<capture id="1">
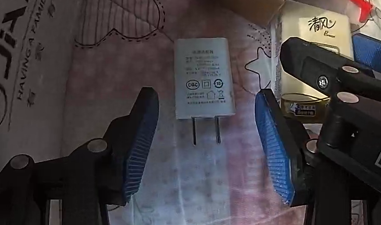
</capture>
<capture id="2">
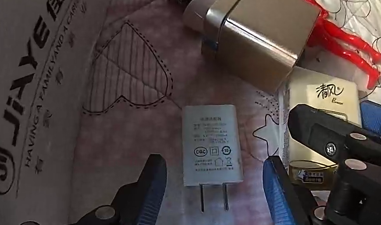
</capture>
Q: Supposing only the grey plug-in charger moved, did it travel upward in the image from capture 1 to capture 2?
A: No
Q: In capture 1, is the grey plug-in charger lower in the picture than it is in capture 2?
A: No
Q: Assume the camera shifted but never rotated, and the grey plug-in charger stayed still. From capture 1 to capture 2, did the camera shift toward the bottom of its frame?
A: No
